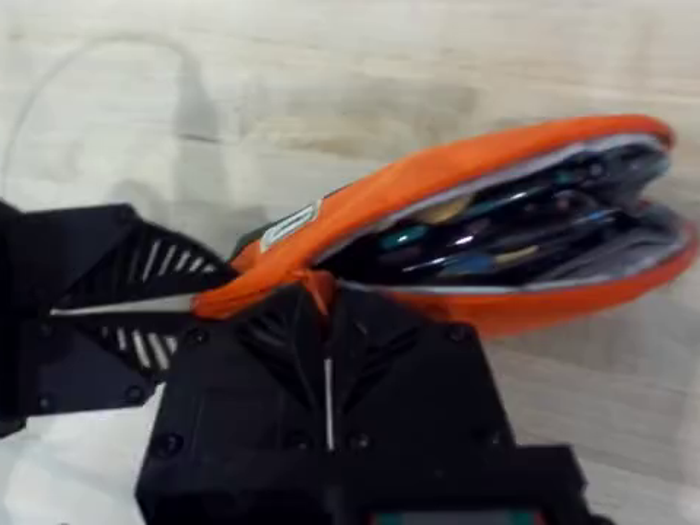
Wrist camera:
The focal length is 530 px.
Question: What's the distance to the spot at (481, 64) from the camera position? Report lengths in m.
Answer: Depth: 0.292 metres.

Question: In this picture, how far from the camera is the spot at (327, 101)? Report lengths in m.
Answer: It's roughly 0.316 metres from the lens.

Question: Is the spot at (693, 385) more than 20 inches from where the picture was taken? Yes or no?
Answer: No

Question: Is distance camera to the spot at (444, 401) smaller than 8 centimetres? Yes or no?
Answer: No

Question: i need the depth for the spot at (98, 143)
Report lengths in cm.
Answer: The spot at (98, 143) sits about 36.1 centimetres away.

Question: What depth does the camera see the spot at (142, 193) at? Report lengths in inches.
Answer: Looks like 13.9 inches.

